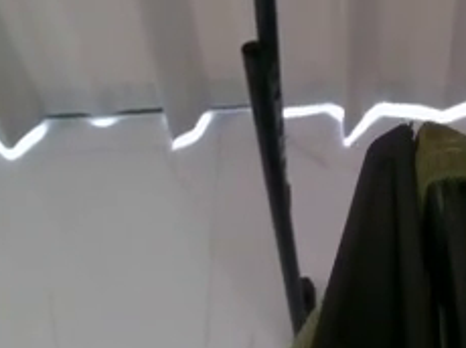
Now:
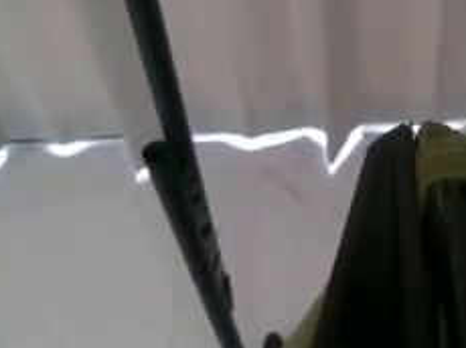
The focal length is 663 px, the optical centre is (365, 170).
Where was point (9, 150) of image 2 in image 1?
[48, 124]
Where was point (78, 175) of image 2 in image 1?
[115, 146]
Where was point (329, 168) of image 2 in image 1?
[344, 142]
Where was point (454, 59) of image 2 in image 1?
[465, 36]
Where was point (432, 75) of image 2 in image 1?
[444, 52]
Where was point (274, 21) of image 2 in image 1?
out of view
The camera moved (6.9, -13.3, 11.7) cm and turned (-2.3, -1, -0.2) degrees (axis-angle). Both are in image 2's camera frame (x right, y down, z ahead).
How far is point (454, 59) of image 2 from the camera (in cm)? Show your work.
Match in image 1: (465, 36)
Lens distortion: small
Without the rotation = (465, 36) rotated by (2.3, 1, 0.2) degrees = (478, 8)
Parallax in y = 8 - 59 = -51 px
Pixels from centre = 8 - 170 = -162 px
Depth = (focal length * move down - pixels from centre * move ahead) / parallax = (663 * (-13.3) - (-162) * 11.7) / (-51) = (-8817.9 - (-1895.4)) / (-51) = -6922.5 / (-51) = 135.7 cm
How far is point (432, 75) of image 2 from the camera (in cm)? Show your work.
Match in image 1: (444, 52)
Lens distortion: small
Without the rotation = (444, 52) rotated by (2.3, 1, 0.2) degrees = (457, 24)
Parallax in y = 24 - 75 = -51 px
Pixels from centre = 24 - 170 = -146 px
Depth = (focal length * move down - pixels from centre * move ahead) / parallax = (663 * (-13.3) - (-146) * 11.7) / (-51) = (-8817.9 - (-1708.2)) / (-51) = -7109.7 / (-51) = 139.4 cm
